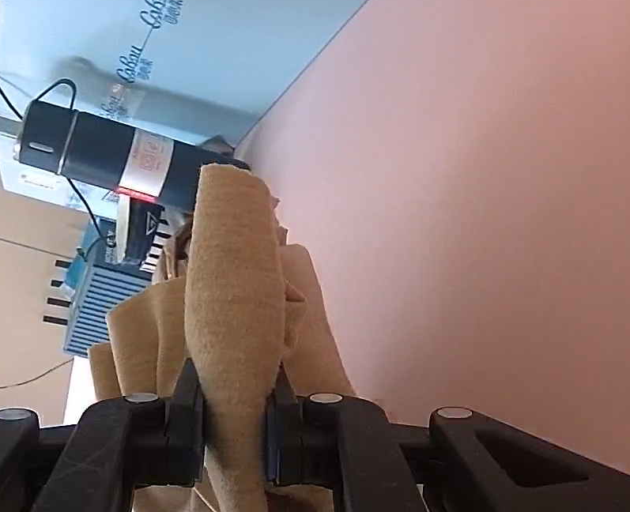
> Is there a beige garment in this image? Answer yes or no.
yes
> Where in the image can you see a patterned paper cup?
patterned paper cup not visible
